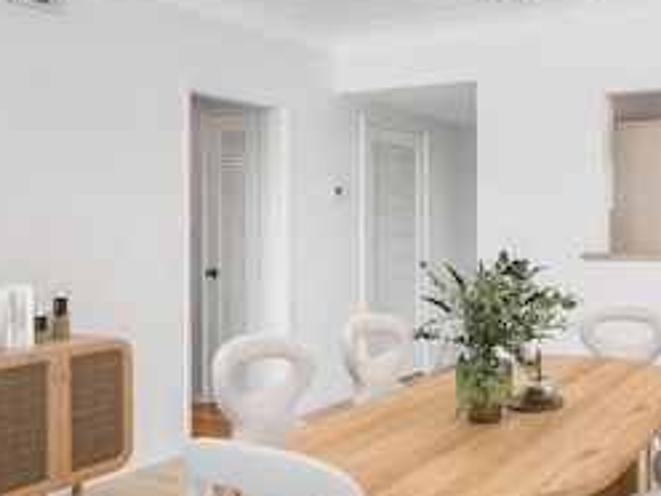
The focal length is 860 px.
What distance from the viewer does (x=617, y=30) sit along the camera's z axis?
469cm

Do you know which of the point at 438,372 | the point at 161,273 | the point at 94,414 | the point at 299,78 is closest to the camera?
the point at 438,372

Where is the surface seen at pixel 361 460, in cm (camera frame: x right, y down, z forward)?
(7, 48, 196)

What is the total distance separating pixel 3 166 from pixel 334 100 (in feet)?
8.32

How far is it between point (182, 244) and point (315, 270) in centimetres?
122

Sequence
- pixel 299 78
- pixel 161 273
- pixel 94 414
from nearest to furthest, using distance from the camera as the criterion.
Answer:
pixel 94 414 < pixel 161 273 < pixel 299 78

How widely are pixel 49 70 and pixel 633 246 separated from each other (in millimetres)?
4335

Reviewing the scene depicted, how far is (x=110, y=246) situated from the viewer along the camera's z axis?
430cm

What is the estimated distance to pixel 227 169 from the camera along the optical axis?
5.83 meters

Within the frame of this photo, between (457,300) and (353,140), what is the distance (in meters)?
3.76

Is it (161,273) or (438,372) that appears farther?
(161,273)

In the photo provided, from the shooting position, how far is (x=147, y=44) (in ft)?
14.6

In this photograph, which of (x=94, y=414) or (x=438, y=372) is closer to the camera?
(x=438, y=372)

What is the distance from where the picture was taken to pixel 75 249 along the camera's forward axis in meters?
4.12

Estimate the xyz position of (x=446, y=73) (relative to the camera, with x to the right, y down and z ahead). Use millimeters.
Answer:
(734, -1090, 5315)

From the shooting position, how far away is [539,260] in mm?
5006

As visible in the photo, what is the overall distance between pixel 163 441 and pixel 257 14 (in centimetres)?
242

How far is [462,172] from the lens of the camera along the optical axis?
7.70m

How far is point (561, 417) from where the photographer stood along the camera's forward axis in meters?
2.36

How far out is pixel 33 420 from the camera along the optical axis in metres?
3.49

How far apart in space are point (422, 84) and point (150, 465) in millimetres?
2754

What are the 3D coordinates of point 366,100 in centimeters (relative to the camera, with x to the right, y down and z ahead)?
(27, -104, 602)

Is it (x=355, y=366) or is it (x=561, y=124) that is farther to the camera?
(x=561, y=124)
